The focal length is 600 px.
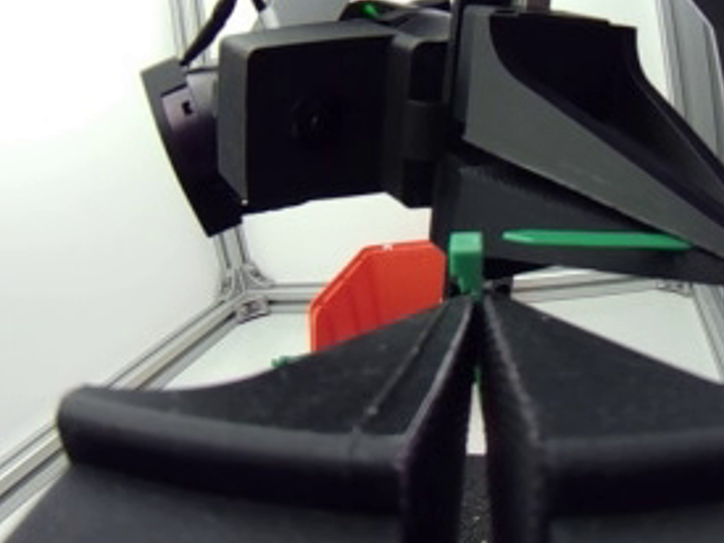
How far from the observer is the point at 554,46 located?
0.418 feet

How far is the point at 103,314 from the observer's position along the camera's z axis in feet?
2.476

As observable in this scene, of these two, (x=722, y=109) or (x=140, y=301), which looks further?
(x=140, y=301)

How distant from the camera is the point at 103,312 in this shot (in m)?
0.754

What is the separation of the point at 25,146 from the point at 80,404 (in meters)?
0.717

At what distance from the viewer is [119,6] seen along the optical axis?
76.3cm

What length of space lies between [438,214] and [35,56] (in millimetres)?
679

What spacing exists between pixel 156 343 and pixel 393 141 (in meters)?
0.762

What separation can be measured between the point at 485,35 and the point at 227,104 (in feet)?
0.235

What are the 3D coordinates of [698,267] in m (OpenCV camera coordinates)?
(0.061, 0.001, 0.097)

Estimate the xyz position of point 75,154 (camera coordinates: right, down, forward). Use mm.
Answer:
(-382, -132, 711)

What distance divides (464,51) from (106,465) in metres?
0.125

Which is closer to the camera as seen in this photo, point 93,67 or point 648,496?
point 648,496

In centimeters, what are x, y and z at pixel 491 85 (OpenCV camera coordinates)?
(2.8, -4.1, 12.5)

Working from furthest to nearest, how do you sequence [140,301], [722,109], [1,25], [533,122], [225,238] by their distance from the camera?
[225,238], [140,301], [722,109], [1,25], [533,122]

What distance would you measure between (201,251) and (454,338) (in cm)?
92.0

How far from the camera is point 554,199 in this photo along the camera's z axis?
123 mm

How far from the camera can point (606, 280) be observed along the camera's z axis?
76.5 cm

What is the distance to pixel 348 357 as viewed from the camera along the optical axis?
0.231 feet

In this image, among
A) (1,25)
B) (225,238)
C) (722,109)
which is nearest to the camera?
(1,25)

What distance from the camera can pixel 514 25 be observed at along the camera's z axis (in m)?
0.122

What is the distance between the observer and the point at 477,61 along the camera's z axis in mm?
126

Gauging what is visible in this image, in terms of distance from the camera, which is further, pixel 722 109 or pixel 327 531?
pixel 722 109
